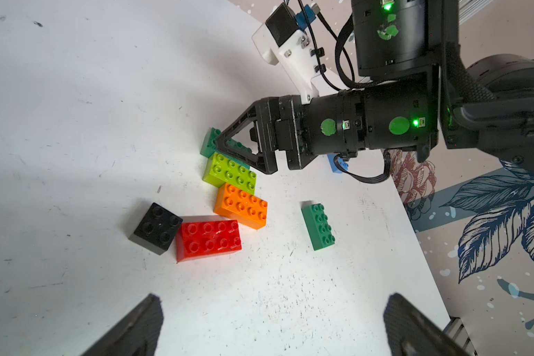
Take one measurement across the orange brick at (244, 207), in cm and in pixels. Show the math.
Real size ≈ 6.5 cm
Opposite edges: (217, 196), (266, 216)
Apparent size = √((266 - 217)² + (216 - 196)²) = 53 px
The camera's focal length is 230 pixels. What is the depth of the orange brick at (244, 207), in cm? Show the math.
Depth = focal length · real size / apparent size = 230 · 6.5 / 53 = 28.2 cm
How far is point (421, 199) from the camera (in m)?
0.709
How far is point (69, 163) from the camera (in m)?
0.201
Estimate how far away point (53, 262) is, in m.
0.171
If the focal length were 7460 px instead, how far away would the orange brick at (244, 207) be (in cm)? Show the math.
Depth = focal length · real size / apparent size = 7460 · 6.5 / 53 = 914.9 cm
